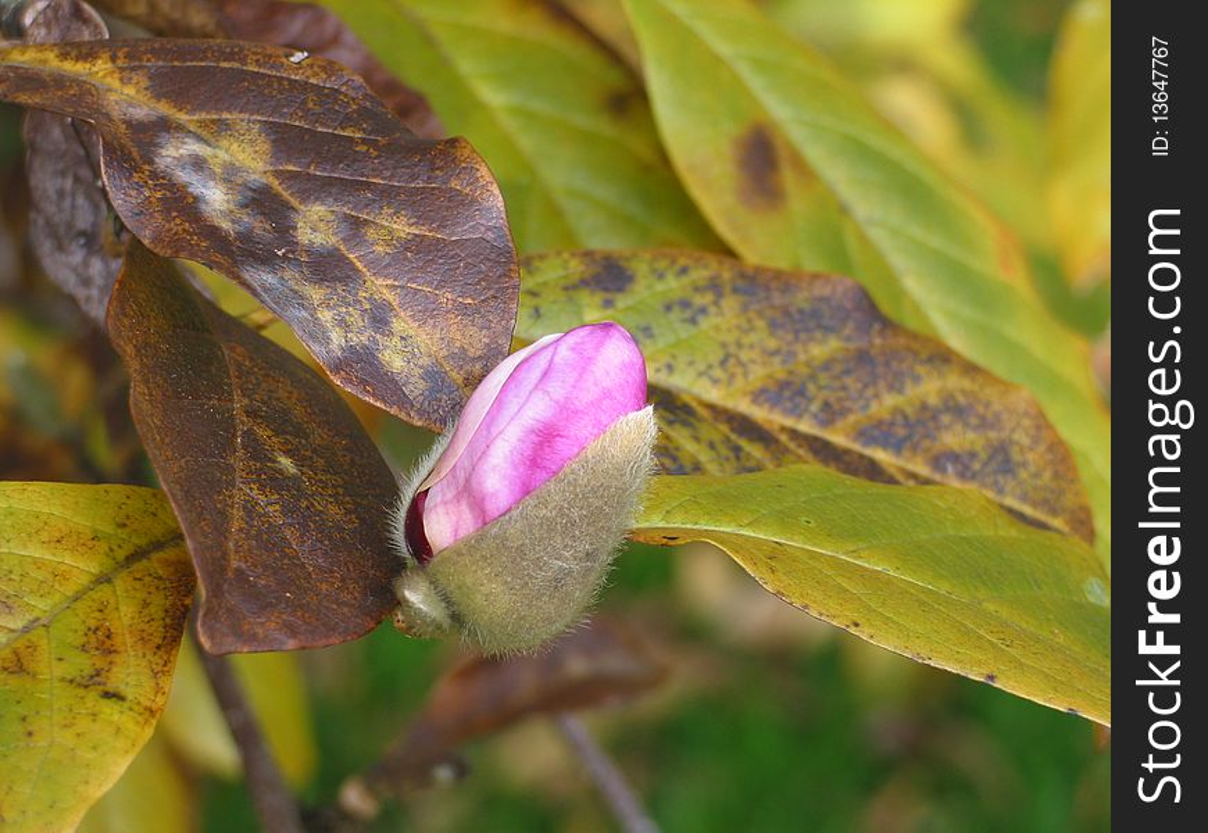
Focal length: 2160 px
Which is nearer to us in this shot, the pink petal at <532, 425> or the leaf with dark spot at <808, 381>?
The pink petal.
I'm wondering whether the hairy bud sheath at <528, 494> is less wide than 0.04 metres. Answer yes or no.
Yes.
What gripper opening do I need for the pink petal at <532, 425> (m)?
0.012 metres.
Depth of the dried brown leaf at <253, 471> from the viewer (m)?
0.233 metres.
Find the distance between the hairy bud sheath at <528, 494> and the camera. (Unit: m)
0.227 metres.
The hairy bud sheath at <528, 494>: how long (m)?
0.038 metres.
